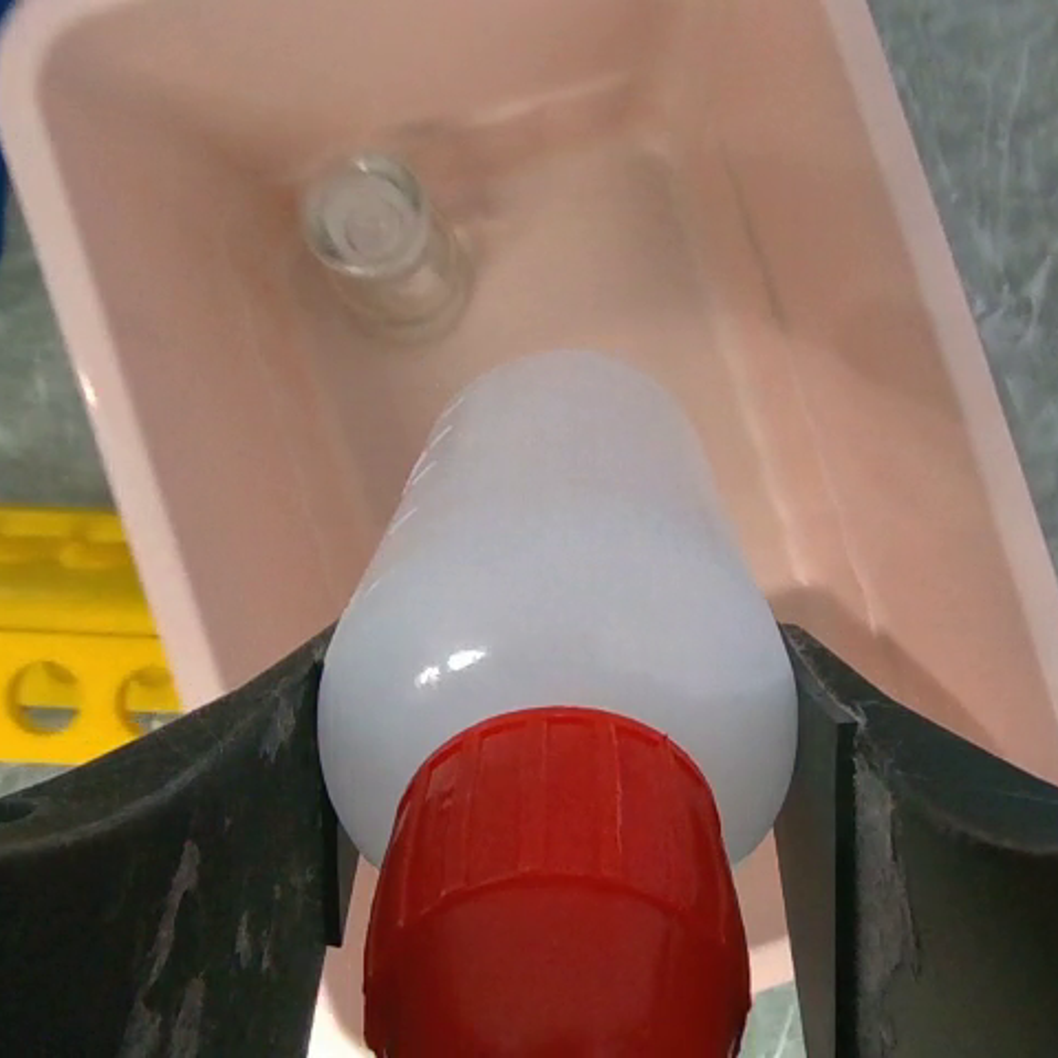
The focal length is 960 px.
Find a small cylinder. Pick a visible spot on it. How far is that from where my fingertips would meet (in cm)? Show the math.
Where the fingertips would meet: pixel (577, 645), depth ≈ 14.9 cm
Small cylinder: pixel (386, 247), depth ≈ 28.8 cm
Forward = object depth − fingertip depth = 28.8 − 14.9 = 13.9 cm
Right of the fingertips ≈ -6.3 cm
Down from the fingertips ≈ -10.2 cm
Total distance = √(forward² + right² + down²) = √(13.9² + (-6.3)² + (-10.2)²) = 18.4 cm
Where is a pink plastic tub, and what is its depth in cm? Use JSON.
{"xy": [657, 153], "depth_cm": 37.7}
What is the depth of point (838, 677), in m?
0.115
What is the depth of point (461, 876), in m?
0.075
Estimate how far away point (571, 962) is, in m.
0.071
